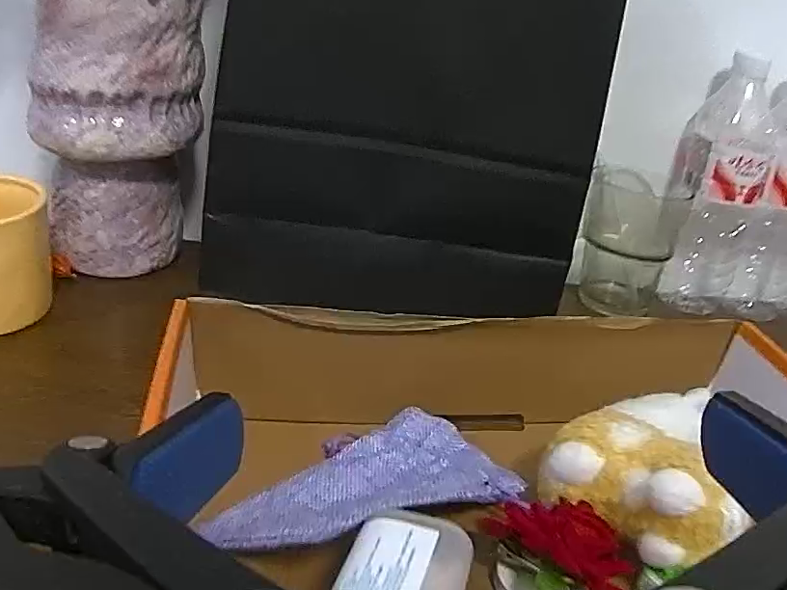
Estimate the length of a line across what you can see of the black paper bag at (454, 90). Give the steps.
Real span ≈ 25.0 cm
Edges: (221, 50), (604, 116)
Span in the image = sqrt((604 - 221)^2 + (116 - 50)^2) = 389 px
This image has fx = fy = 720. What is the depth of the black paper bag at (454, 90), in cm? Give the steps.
Depth = focal length * real span / span in the image = 720 * 25.0 / 389 = 46.3 cm
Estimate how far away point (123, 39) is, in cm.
40.9
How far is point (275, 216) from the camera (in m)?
0.467
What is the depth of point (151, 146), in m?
0.443
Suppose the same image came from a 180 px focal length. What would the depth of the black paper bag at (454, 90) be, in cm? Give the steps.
Depth = focal length * real span / span in the image = 180 * 25.0 / 389 = 11.6 cm
